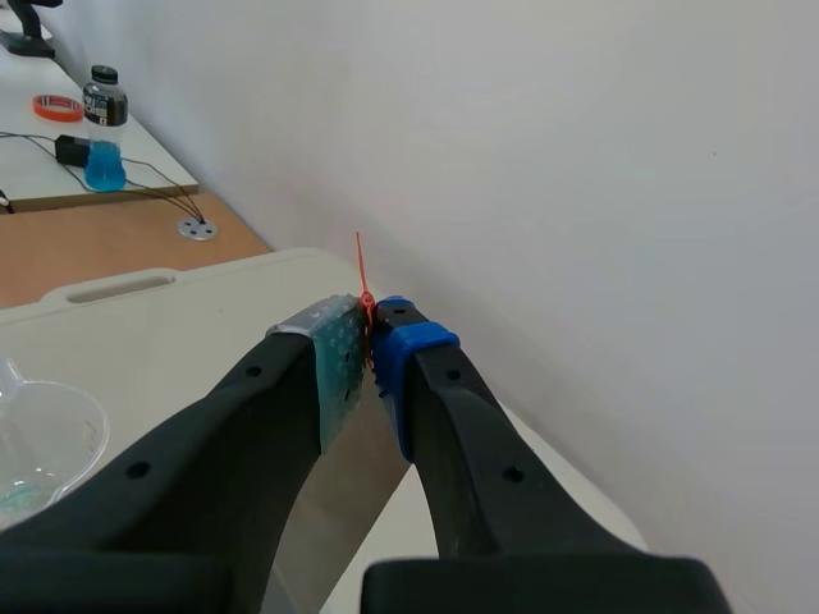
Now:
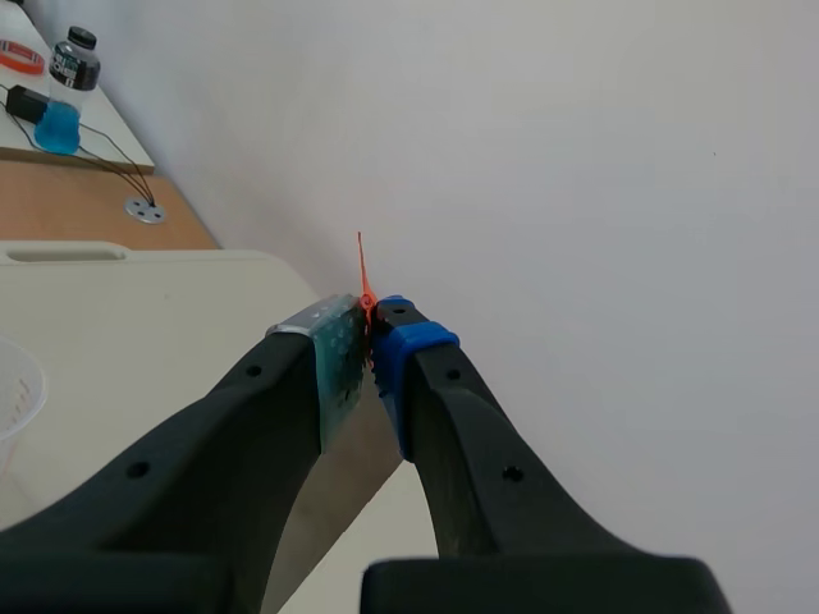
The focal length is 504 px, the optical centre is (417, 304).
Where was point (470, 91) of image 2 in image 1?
[488, 32]
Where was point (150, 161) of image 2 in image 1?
[193, 180]
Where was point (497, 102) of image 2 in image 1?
[519, 38]
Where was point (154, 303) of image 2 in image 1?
[210, 320]
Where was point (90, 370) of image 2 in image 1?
[159, 396]
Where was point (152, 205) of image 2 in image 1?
[203, 222]
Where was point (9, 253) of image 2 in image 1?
[69, 297]
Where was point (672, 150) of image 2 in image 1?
[733, 42]
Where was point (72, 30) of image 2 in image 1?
[94, 69]
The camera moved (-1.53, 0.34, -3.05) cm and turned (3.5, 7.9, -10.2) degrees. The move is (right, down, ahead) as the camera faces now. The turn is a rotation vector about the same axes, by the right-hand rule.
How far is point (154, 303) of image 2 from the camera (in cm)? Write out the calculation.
Match in image 1: (210, 320)
Lens distortion: small
Without the rotation = (210, 320) rotated by (-3.5, -7.9, 10.2) degrees = (121, 307)
Shift in x = 121 − 154 = -33 px
Pixels from centre = 121 − 417 = -296 px
Depth = (focal length × move right − pixels from centre × move ahead) / shift = (504 × (-1.53) − (-296) × (-3.05)) / (-33) = (-771.12 − 902.8) / (-33) = -1673.92 / (-33) = 50.7 cm
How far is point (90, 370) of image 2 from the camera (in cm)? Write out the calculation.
Match in image 1: (159, 396)
Lens distortion: small
Without the rotation = (159, 396) rotated by (-3.5, -7.9, 10.2) degrees = (44, 379)
Shift in x = 44 − 90 = -46 px
Pixels from centre = 44 − 417 = -373 px
Depth = (focal length × move right − pixels from centre × move ahead) / shift = (504 × (-1.53) − (-373) × (-3.05)) / (-46) = (-771.12 − 1137.65) / (-46) = -1908.77 / (-46) = 41.5 cm
